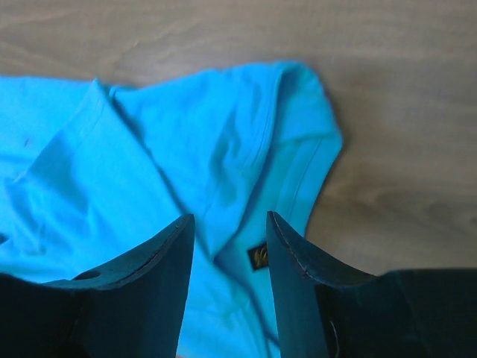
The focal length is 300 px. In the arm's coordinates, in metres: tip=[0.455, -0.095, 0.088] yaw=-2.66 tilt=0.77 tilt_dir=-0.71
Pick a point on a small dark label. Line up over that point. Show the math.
Small dark label: pixel (257, 253)
Where the gripper would land: (260, 196)
Offset right in the picture ≈ -0.003 m
Offset up in the picture ≈ -0.042 m
Picture right, in the arm's axes = (cos(yaw), sin(yaw)) = (cos(-2.66), sin(-2.66)) = (-0.886, -0.463)
Picture up, in the arm's axes = (-sin(yaw), cos(yaw)) = (0.463, -0.886)
Move = offset right × picture right + offset up × picture up = -0.003 × (-0.886, -0.463) + (-0.042) × (0.463, -0.886) = (-0.017, 0.039) m
New position = tip + move = (0.455, -0.095) + (-0.017, 0.039) = (0.438, -0.056) m
Distance to move = √((-0.017)² + 0.039²) = 0.043 m
Lined up to begin with (within 0.02 m)? 0.043 ≥ 0.02, so no
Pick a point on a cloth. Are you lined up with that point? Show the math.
Cloth: pixel (105, 162)
Where the gripper would land: (260, 196)
Offset right in the picture ≈ -0.129 m
Offset up in the picture ≈ 0.021 m
Picture right, in the arm's axes = (cos(yaw), sin(yaw)) = (cos(-2.66), sin(-2.66)) = (-0.886, -0.463)
Picture up, in the arm's axes = (-sin(yaw), cos(yaw)) = (0.463, -0.886)
Move = offset right × picture right + offset up × picture up = -0.129 × (-0.886, -0.463) + 0.021 × (0.463, -0.886) = (0.124, 0.041) m
New position = tip + move = (0.455, -0.095) + (0.124, 0.041) = (0.579, -0.054) m
Distance to move = √(0.124² + 0.041²) = 0.131 m
Lined up (within 0.02 m)? 0.131 ≥ 0.02, so no
